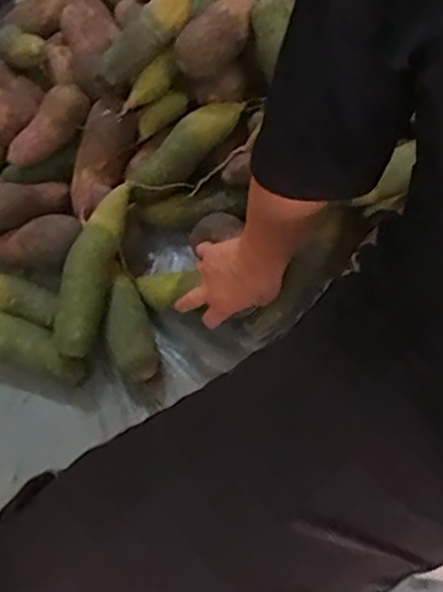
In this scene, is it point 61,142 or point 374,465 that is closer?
point 374,465

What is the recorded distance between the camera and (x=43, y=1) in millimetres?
1067

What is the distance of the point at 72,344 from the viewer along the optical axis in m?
0.713

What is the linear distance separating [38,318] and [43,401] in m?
0.101

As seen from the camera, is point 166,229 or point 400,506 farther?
point 166,229

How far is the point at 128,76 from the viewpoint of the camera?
87.1 centimetres

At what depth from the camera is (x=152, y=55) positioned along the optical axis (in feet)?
2.720

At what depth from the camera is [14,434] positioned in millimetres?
763

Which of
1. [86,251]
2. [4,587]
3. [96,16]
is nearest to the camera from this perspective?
[4,587]

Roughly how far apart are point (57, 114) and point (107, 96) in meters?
0.076

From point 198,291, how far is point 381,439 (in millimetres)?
370

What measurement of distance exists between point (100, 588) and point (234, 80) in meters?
0.700

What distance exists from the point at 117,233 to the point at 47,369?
18.6 centimetres

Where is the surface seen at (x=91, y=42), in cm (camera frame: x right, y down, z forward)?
(-19.4, -37.9, 90.9)

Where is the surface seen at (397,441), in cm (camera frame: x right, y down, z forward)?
(10.3, 8.5, 36.5)

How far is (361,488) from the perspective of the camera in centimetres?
35.9

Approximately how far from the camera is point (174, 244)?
88.3cm

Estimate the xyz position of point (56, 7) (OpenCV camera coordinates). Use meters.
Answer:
(-0.282, -0.494, 1.041)

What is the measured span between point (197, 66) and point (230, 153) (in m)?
0.127

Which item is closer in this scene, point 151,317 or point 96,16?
point 151,317

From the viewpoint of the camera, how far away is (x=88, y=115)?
887 millimetres

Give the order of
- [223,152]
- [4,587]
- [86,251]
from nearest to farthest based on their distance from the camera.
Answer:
[4,587]
[86,251]
[223,152]

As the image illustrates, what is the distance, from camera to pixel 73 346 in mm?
717
